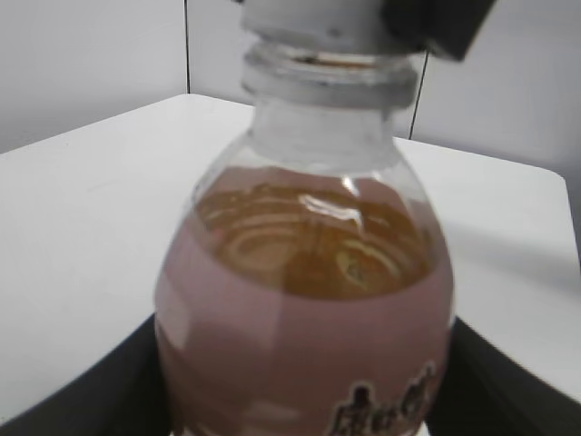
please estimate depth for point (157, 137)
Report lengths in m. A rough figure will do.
About 0.52m.
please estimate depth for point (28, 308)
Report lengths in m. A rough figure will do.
About 0.27m.
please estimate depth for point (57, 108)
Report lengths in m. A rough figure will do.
About 0.55m.
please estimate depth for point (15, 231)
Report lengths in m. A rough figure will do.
About 0.34m.
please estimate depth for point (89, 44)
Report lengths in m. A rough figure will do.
About 0.56m.
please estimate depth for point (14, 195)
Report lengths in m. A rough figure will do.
About 0.37m.
